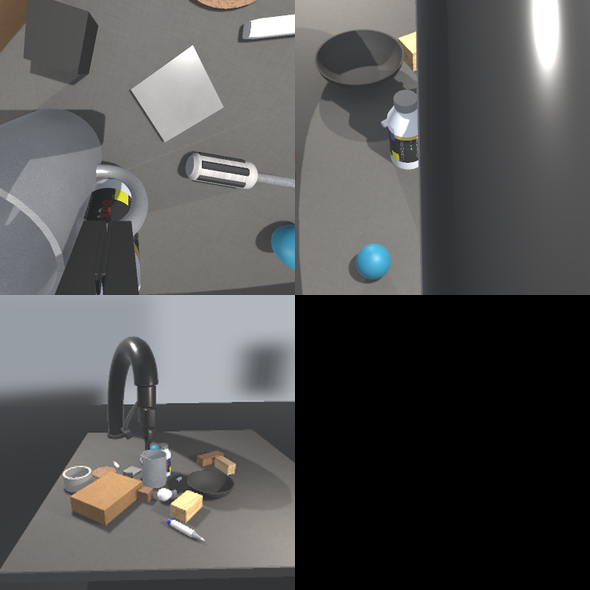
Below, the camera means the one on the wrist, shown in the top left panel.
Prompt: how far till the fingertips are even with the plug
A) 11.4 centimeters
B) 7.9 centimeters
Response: B

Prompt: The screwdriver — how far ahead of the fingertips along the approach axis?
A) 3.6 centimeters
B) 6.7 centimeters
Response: B

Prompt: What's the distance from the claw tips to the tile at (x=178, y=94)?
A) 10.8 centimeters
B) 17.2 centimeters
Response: A

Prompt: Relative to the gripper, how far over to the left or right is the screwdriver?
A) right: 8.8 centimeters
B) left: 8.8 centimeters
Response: A

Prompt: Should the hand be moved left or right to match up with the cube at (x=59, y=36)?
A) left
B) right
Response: A

